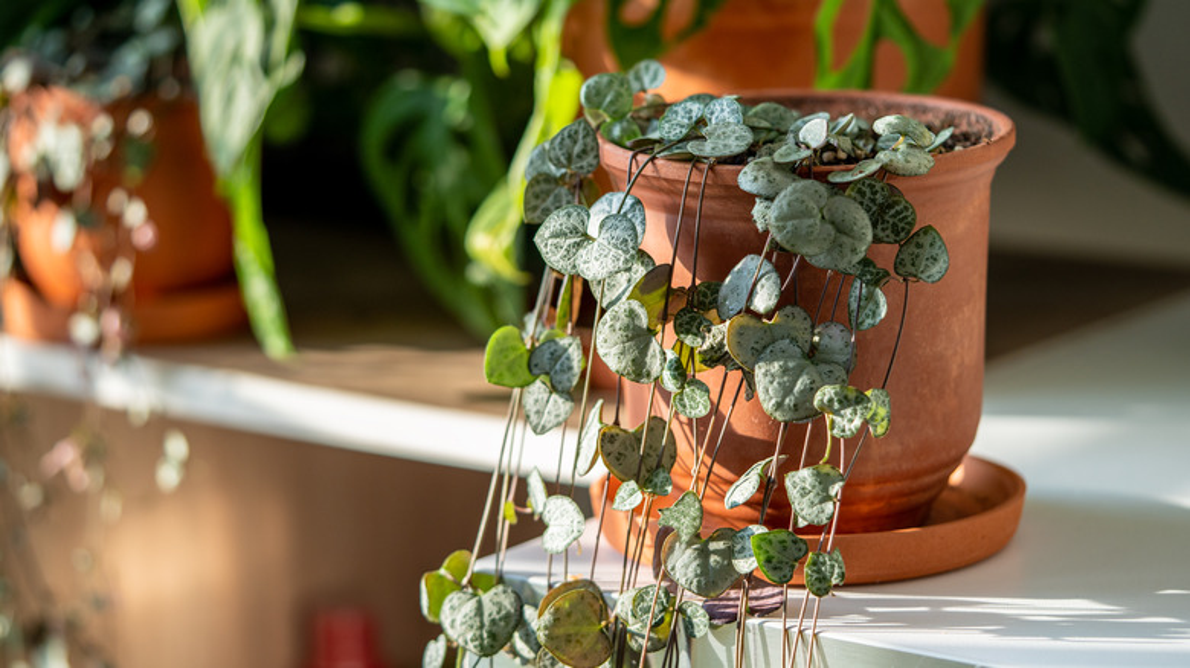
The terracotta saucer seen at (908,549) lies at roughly 22 inches from the camera.
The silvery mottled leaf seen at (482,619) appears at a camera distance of 21 inches.
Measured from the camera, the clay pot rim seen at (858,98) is 25 inches away.
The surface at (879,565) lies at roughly 22 inches from the camera.
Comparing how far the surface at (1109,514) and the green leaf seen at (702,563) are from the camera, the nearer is the green leaf seen at (702,563).
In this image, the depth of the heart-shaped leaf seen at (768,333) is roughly 20 inches.
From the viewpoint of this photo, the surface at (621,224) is 20 inches away.
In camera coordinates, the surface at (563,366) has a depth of 21 inches.
